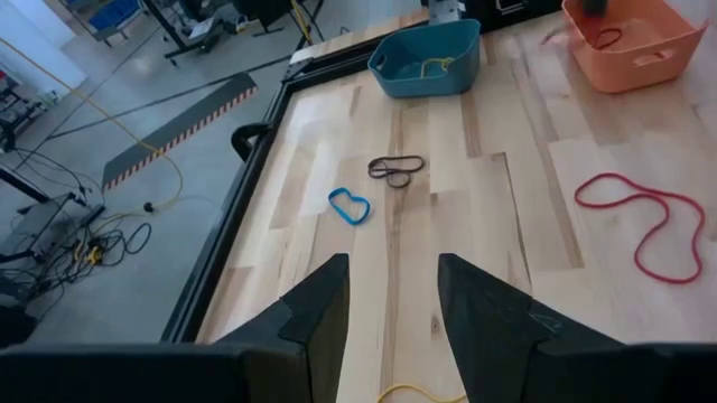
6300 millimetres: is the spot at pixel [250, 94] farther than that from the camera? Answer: No.
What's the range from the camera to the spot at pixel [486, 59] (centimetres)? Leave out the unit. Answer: 53.7
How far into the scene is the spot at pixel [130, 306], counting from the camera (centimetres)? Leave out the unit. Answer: 182.6
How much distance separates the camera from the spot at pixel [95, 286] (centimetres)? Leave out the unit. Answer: 205.2
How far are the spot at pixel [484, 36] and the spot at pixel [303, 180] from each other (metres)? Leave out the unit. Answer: 0.372
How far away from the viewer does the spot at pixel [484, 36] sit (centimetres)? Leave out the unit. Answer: 57.9
